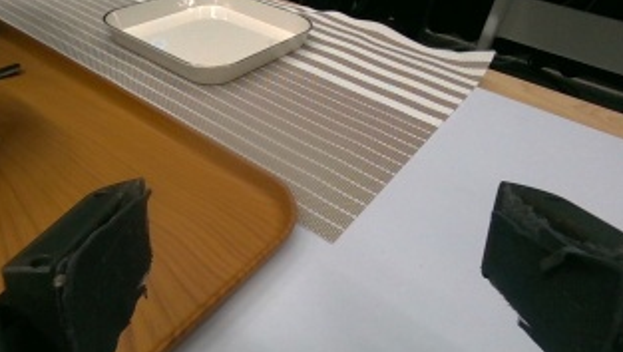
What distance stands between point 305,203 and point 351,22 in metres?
0.29

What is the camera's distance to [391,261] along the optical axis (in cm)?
22.5

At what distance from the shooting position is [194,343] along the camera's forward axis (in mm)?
175

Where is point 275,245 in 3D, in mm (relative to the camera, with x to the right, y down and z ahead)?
(-18, 34, 207)

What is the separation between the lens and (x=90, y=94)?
29.9cm

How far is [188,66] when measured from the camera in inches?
12.87

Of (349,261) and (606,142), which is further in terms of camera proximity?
(606,142)

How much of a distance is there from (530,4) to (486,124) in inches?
55.99

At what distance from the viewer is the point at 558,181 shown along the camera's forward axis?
298 mm

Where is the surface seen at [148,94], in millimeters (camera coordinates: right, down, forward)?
(-122, -61, 313)

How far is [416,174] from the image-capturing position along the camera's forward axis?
0.28 meters

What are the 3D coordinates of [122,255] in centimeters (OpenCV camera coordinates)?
(-3.5, 1.5, 7.6)

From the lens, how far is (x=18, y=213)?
0.686ft

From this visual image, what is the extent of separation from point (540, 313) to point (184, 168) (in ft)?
0.69

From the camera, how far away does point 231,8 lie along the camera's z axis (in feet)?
1.50

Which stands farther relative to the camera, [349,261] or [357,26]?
[357,26]

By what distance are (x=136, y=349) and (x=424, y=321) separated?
12.6 cm

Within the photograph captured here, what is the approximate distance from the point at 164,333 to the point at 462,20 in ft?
5.69

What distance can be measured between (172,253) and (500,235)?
0.16 metres

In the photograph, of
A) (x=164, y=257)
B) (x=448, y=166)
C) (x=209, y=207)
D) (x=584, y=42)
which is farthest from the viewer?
(x=584, y=42)

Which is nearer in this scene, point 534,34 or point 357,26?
point 357,26

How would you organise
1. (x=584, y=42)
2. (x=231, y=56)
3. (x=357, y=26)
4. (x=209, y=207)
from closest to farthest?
(x=209, y=207), (x=231, y=56), (x=357, y=26), (x=584, y=42)

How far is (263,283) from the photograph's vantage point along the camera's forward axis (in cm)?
20.2
